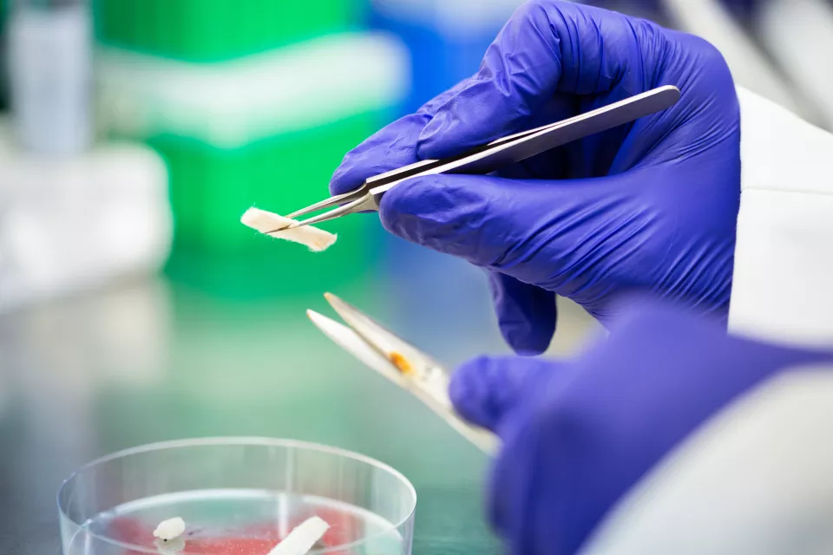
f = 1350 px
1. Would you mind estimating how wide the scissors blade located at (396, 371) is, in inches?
0.4 in
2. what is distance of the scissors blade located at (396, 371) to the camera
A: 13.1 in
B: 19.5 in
A
